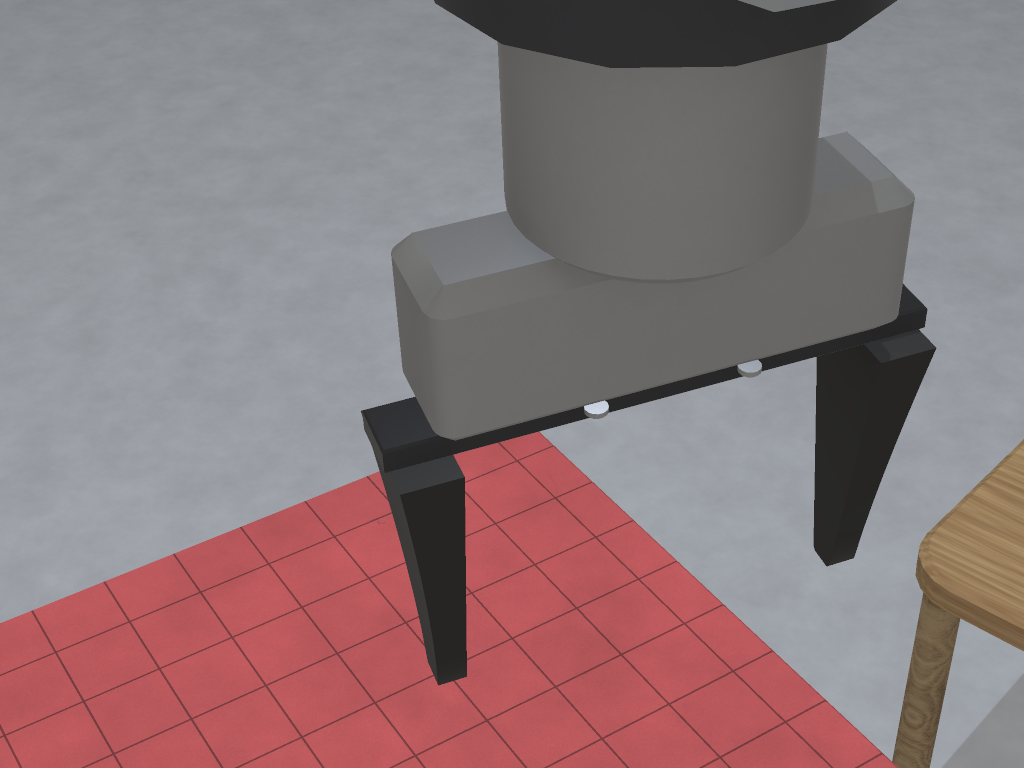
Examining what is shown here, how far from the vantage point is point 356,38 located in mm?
2912

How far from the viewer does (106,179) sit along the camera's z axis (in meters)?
2.510

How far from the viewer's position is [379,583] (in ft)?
2.322

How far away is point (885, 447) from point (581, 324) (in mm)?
96

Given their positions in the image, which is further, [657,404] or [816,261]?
[657,404]

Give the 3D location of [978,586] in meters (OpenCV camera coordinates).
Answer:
(0.314, 0.136, 1.096)

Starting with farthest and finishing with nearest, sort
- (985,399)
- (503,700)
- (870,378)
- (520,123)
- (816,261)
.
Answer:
(985,399), (503,700), (870,378), (816,261), (520,123)

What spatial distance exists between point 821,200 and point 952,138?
2376 millimetres

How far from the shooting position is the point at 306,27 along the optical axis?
2.954 m

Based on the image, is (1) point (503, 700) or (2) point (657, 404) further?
(2) point (657, 404)

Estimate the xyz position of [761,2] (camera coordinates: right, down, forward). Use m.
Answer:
(0.034, -0.051, 0.218)

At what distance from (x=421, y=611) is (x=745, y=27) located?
16.4 centimetres

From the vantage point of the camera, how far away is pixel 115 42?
9.561 feet

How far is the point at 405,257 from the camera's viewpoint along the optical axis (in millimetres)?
307

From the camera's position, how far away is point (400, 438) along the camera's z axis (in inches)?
12.56

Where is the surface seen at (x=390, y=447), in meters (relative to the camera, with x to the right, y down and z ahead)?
(-0.024, 0.012, 0.317)

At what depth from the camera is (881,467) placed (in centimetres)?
37.0

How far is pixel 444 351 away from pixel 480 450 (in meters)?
0.484

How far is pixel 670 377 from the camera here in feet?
1.057

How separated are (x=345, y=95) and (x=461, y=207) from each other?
42.9cm

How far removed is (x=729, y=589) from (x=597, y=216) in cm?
151.1

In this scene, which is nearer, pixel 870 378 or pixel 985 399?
pixel 870 378

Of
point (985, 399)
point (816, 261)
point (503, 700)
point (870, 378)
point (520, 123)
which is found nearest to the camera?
point (520, 123)
